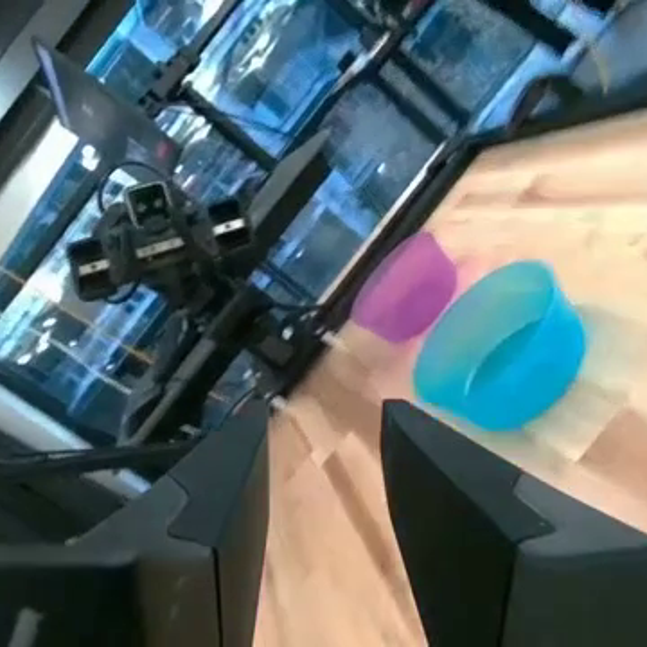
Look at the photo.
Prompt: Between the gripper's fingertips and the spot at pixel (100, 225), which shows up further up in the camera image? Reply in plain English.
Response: The spot at pixel (100, 225) is further up in the camera image.

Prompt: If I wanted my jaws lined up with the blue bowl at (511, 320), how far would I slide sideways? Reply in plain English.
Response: For the blue bowl: 0.162 m right.

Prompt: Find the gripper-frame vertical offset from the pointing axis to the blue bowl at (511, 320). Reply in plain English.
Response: The gripper should go 0.093 m down.

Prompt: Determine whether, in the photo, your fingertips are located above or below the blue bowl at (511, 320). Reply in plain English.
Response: In the photo, the fingertips are below the blue bowl at (511, 320).

